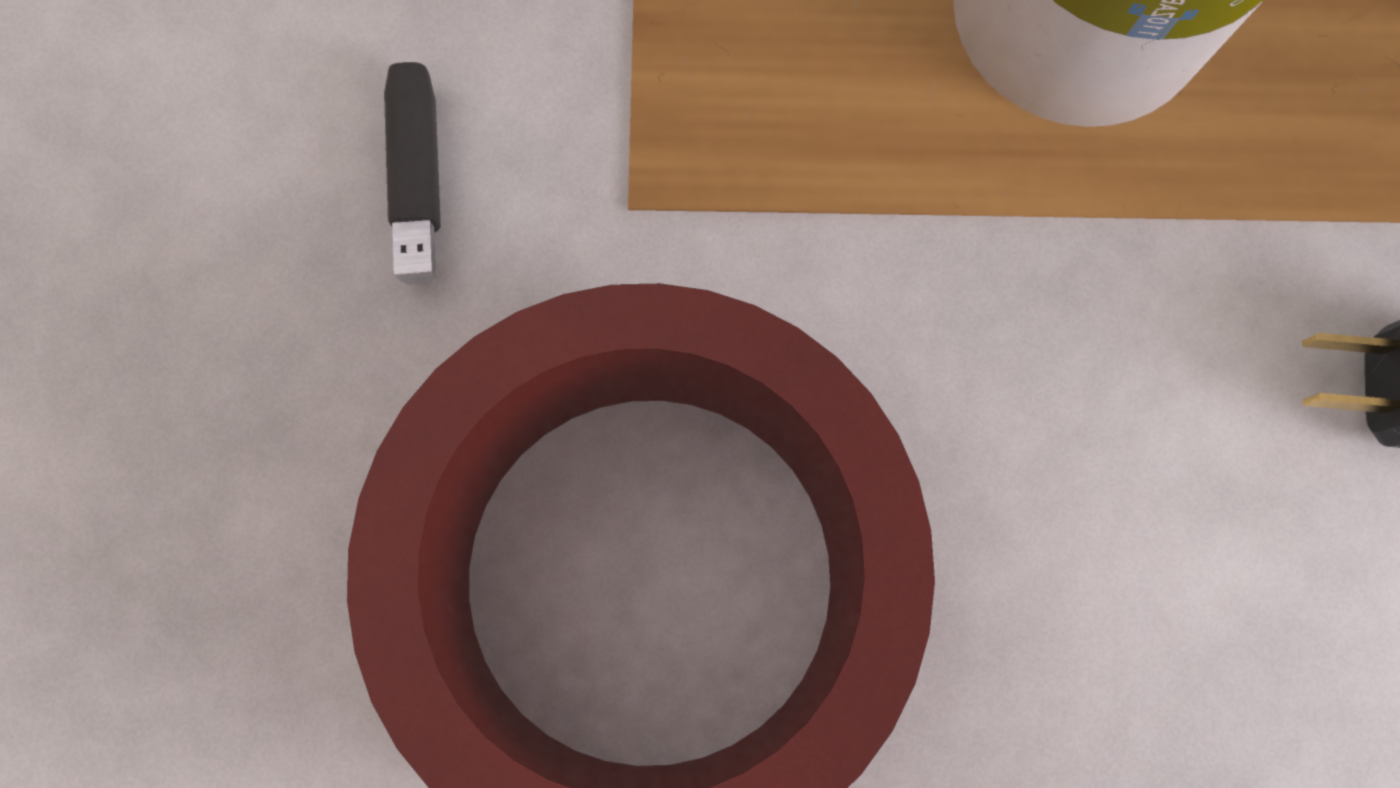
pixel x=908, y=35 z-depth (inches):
10.6
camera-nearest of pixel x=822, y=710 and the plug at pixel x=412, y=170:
pixel x=822, y=710
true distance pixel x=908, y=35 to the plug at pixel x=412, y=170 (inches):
4.6
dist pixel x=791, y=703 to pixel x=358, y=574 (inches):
3.5
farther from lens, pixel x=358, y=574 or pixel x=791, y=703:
pixel x=791, y=703
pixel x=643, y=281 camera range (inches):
10.1
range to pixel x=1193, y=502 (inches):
9.8
